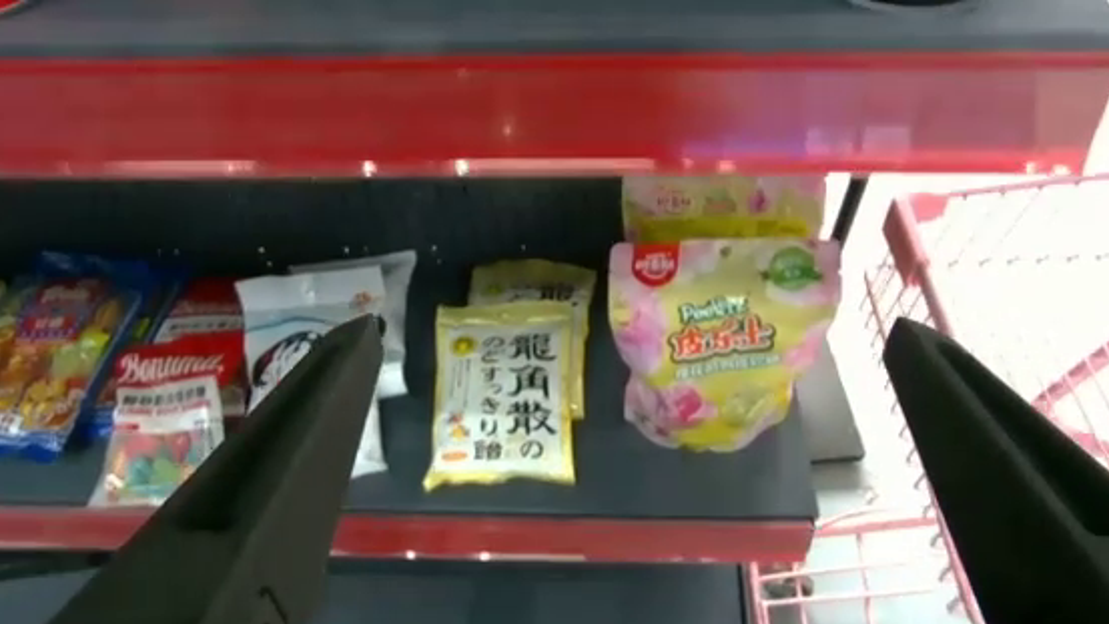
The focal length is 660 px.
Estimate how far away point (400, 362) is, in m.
0.633
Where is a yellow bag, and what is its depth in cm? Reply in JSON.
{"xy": [504, 342], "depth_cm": 63.3}
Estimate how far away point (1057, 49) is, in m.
0.211
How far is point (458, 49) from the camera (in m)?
0.222
